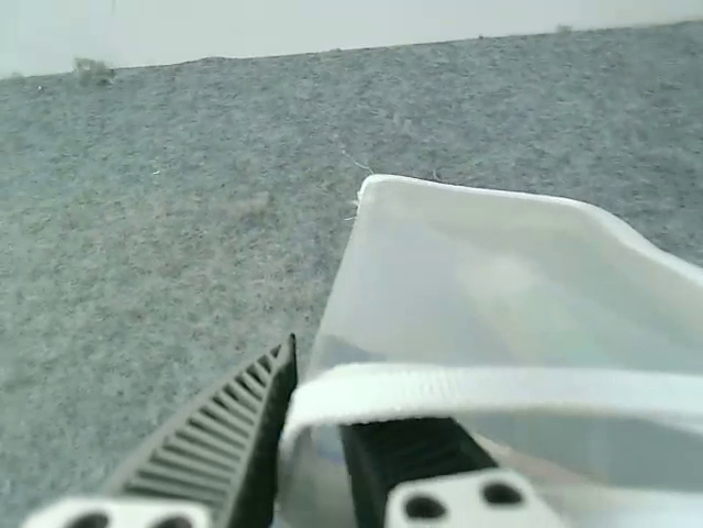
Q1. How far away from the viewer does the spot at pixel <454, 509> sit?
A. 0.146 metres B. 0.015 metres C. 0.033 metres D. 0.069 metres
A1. D. 0.069 metres

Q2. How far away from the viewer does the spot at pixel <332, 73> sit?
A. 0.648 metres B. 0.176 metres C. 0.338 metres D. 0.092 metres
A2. C. 0.338 metres

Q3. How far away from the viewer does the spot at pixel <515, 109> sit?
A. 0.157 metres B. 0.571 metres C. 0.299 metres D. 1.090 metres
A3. C. 0.299 metres

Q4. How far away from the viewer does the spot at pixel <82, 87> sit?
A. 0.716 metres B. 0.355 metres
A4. B. 0.355 metres

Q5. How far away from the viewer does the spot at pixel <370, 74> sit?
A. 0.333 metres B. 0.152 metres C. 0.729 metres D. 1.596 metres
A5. A. 0.333 metres

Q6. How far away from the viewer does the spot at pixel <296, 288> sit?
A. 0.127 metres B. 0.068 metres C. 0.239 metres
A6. C. 0.239 metres

